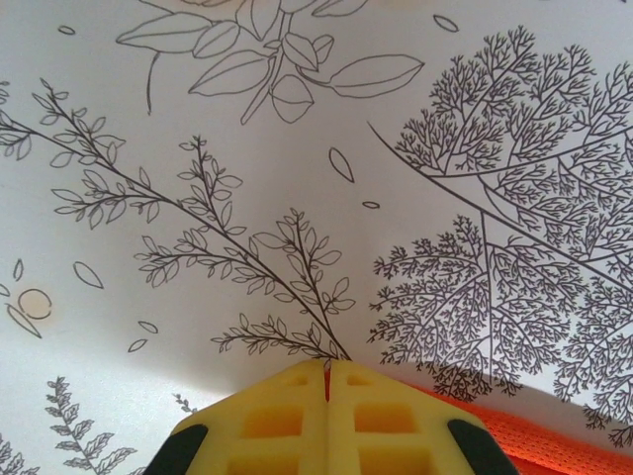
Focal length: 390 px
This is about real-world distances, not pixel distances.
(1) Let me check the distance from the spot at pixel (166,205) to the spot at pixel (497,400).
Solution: About 95mm.
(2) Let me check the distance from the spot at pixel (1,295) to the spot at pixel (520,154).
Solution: About 124mm.
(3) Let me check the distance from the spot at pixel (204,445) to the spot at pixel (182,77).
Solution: About 71mm.
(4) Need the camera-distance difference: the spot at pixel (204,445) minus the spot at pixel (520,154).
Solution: About -30mm.
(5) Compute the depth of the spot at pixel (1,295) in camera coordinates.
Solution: About 88mm.
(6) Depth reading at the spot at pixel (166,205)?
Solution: About 86mm.
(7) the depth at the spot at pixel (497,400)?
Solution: About 100mm.
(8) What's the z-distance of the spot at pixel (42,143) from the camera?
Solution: About 82mm.
